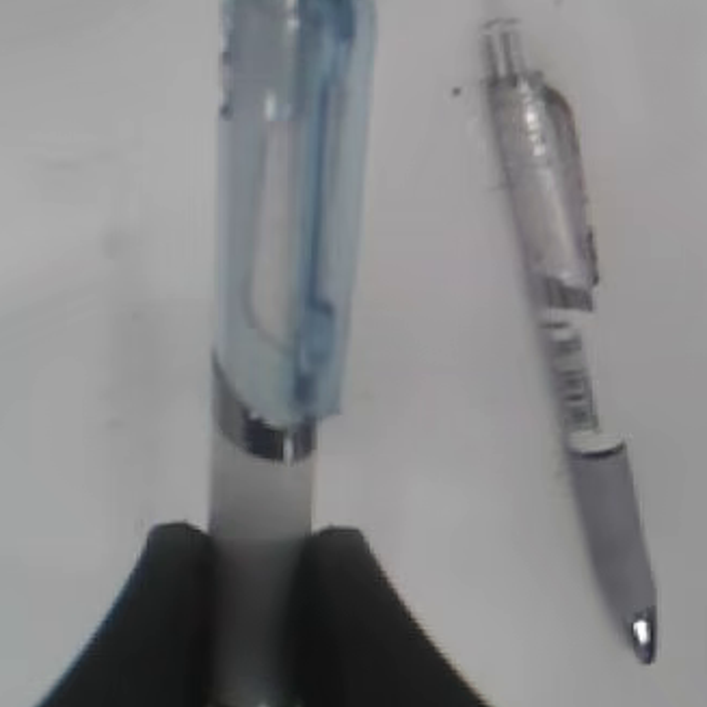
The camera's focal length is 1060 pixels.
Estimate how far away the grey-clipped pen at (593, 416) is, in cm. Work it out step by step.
Physical size: about 14.7 cm
Endpoints: (511, 19), (645, 663)
Size in the image = sqrt((645 - 511)^2 + (663 - 19)^2) = 658 px
Depth = focal length * physical size / size in the image = 1060 * 14.7 / 658 = 23.7 cm
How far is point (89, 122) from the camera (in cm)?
21.4
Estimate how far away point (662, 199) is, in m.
0.230
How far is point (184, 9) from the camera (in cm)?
21.2
